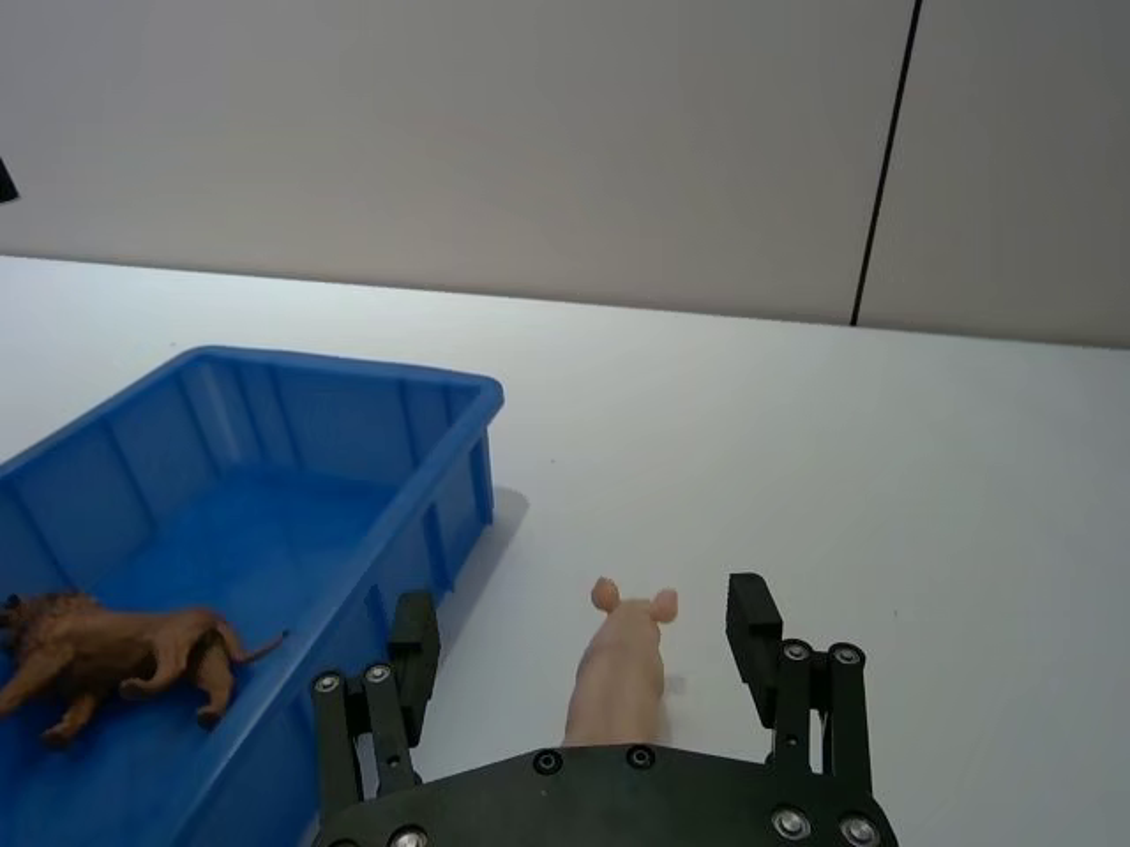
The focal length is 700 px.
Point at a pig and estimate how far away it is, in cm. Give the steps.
Pixel: (618, 678)
Endpoints: (581, 660), (665, 674)
Apparent size = √((665 − 581)² + (674 − 660)²) = 85 px
Actual size ≈ 2.7 cm
Depth = focal length × actual size ÷ apparent size = 700 × 2.7 ÷ 85 = 22.2 cm
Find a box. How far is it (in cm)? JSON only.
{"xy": [444, 479], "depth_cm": 27.3}
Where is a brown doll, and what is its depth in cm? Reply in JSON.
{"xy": [115, 655], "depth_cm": 25.2}
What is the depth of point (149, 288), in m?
0.624
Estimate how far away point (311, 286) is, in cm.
61.1
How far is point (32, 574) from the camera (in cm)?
28.4
